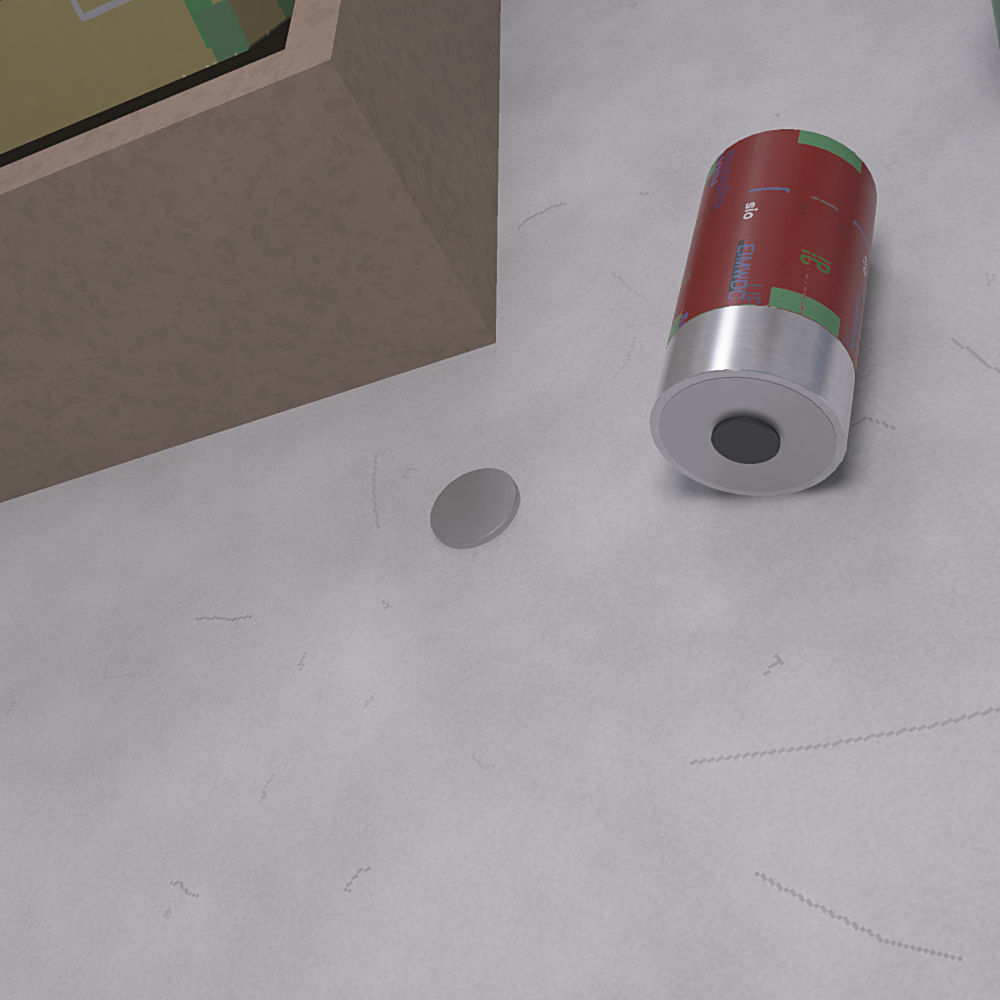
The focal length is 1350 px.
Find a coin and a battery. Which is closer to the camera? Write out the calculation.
Coin: pixel (475, 508), depth ≈ 26.5 cm
Battery: pixel (769, 317), depth ≈ 22.1 cm
Compare the depths: 22.1 < 26.5
Answer: battery
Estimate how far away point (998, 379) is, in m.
0.234
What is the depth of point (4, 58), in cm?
37.8
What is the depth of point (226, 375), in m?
0.306
